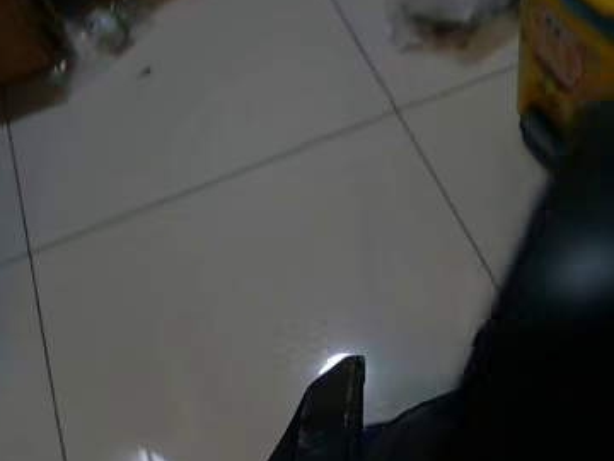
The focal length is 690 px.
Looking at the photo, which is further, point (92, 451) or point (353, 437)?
point (92, 451)

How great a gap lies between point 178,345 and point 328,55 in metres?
0.470

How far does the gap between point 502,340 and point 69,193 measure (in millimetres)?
962

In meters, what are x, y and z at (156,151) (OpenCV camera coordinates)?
(-0.203, -0.106, 0.971)

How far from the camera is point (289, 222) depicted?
0.868 metres

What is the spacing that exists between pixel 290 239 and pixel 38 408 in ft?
1.157

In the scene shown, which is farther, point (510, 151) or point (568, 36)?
point (510, 151)

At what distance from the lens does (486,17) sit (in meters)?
0.958

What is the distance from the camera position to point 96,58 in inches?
43.06

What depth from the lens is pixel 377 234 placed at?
83.5 cm

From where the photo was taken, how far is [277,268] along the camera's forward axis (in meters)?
0.838

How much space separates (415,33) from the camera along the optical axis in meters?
0.994

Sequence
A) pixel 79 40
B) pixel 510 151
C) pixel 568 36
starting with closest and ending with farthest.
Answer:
pixel 568 36, pixel 510 151, pixel 79 40

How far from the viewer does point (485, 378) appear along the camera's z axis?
61mm

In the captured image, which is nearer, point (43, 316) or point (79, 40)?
point (43, 316)

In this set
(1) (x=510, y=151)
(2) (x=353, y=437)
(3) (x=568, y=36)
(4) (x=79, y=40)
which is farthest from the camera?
(4) (x=79, y=40)

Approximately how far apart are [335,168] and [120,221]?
0.941 ft

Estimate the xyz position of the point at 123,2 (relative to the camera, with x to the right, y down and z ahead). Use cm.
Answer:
(-27.7, -34.5, 111.1)

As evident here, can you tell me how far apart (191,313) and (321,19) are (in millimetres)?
495

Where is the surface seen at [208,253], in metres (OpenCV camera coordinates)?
(-0.120, 0.030, 0.868)

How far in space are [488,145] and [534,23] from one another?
0.552ft

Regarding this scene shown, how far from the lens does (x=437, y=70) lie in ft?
3.148

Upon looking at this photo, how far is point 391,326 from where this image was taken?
2.524 ft
